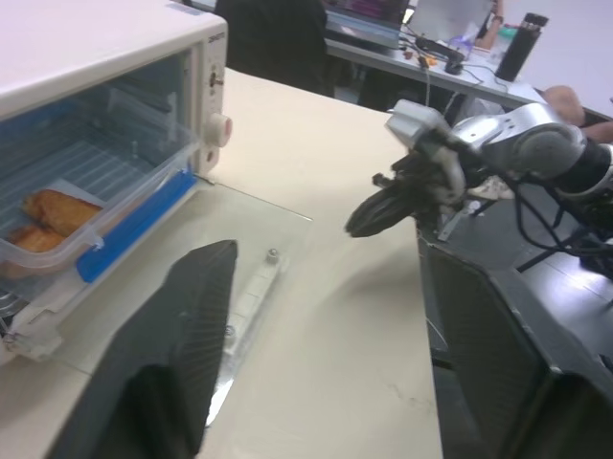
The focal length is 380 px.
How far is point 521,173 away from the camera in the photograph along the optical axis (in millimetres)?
378

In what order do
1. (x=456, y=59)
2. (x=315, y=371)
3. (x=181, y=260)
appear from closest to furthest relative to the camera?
(x=181, y=260) → (x=315, y=371) → (x=456, y=59)

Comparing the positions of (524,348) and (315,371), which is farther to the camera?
(315,371)

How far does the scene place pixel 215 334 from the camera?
8.0cm

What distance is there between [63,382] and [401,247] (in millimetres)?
348

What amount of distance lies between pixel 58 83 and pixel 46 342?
0.547ft

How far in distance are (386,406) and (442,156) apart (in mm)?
220

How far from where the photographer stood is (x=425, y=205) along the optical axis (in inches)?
14.71

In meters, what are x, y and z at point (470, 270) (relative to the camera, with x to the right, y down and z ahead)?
(0.035, 0.008, 0.079)

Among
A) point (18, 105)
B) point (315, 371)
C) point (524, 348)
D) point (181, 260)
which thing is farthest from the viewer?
point (315, 371)

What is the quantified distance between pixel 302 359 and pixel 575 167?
1.062 feet

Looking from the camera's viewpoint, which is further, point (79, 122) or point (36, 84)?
point (79, 122)

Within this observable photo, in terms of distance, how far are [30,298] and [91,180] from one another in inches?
6.01

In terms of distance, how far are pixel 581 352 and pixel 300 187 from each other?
1.448 ft

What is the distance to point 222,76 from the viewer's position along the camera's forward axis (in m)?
0.376

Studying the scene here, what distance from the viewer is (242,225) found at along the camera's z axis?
0.415m

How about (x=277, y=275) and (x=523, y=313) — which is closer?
(x=523, y=313)

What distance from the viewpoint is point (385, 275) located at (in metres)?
0.407

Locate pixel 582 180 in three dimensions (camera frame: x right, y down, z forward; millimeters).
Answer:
(279, -52, 376)

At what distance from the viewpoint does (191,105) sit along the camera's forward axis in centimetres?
35.9

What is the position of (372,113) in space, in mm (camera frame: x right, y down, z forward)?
(126, -227, 723)

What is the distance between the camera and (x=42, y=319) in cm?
24.1

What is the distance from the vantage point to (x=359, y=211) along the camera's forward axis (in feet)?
1.251
